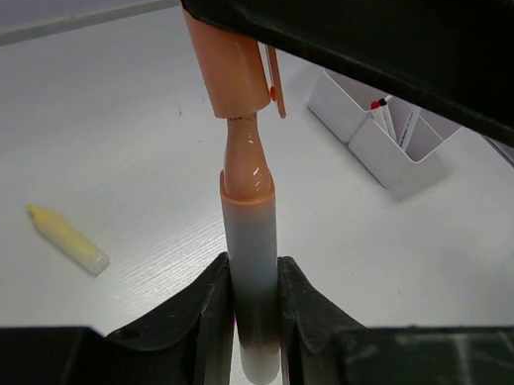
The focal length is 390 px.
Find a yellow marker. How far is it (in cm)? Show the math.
Position in the image: (50, 225)
Edges: (27, 206), (104, 267)
Span in pixels = √((104 - 27)² + (267 - 206)²) = 98 px
Physical span ≈ 10.3 cm
Distance from the camera = focal length × physical span / span in pixels = 390 × 10.3 / 98 = 41.0 cm
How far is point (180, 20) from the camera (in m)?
0.607
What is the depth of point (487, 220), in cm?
59.5
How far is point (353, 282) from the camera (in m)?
0.476
